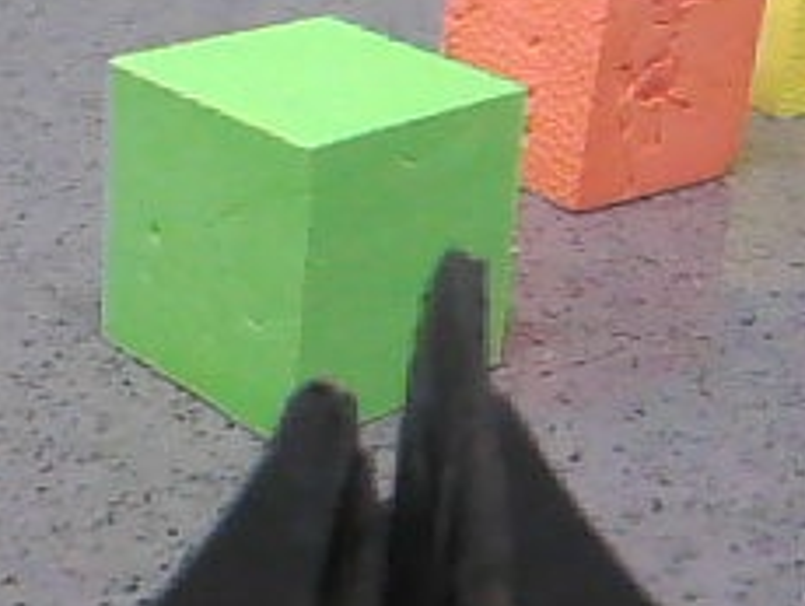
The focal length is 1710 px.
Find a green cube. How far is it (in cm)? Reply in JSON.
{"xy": [302, 162], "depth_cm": 30.4}
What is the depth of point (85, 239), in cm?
40.6
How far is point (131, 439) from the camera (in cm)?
32.3
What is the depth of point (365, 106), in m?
0.32
